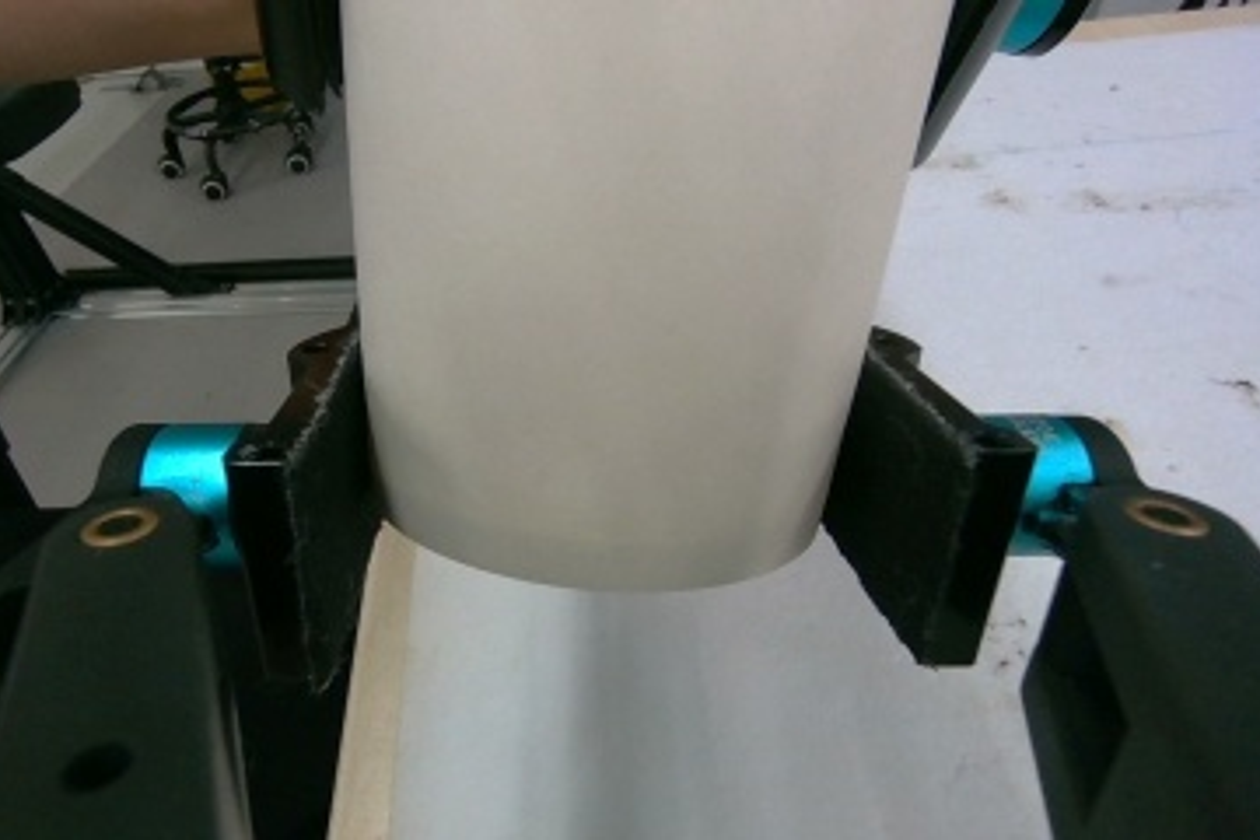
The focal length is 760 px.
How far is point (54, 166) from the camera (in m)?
2.164
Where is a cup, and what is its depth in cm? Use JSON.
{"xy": [617, 264], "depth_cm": 7.1}
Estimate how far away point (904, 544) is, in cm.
8.4
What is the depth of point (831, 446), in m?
0.090
